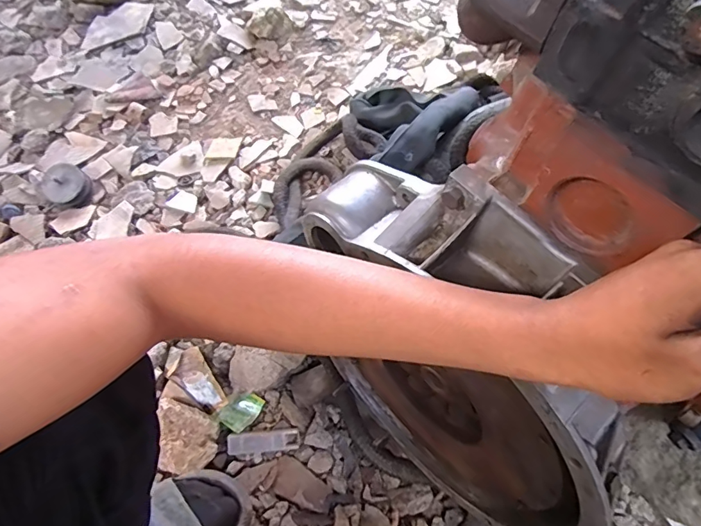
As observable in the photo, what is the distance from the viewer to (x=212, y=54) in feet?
3.11

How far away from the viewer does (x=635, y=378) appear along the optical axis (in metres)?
0.21

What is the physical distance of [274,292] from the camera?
0.26 meters

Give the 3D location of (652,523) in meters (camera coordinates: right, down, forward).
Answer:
(0.410, 0.353, 0.612)

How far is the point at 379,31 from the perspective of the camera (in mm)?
1012

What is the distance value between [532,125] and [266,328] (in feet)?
0.68

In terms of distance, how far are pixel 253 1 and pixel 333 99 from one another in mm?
338

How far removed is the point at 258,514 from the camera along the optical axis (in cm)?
60.2

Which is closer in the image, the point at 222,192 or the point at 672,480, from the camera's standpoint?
the point at 672,480

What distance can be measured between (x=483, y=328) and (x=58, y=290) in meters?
0.22

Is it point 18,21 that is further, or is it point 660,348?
point 18,21

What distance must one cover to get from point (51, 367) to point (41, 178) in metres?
0.75

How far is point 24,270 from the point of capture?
0.23m

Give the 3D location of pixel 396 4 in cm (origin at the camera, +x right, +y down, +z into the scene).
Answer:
(10.6, -60.2, 104.9)

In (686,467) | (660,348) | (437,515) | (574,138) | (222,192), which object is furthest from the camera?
(222,192)

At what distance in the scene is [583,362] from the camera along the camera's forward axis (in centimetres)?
22.4

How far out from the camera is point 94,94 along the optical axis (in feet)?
2.96

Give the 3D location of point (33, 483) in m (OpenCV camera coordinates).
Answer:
(-0.181, 0.125, 0.257)

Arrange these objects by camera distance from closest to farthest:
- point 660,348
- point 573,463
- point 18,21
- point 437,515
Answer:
1. point 660,348
2. point 573,463
3. point 437,515
4. point 18,21

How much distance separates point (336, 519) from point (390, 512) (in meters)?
0.07

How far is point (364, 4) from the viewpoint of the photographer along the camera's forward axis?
1045 mm

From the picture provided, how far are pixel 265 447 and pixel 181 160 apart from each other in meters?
0.54

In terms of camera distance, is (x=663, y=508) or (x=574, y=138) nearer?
(x=574, y=138)
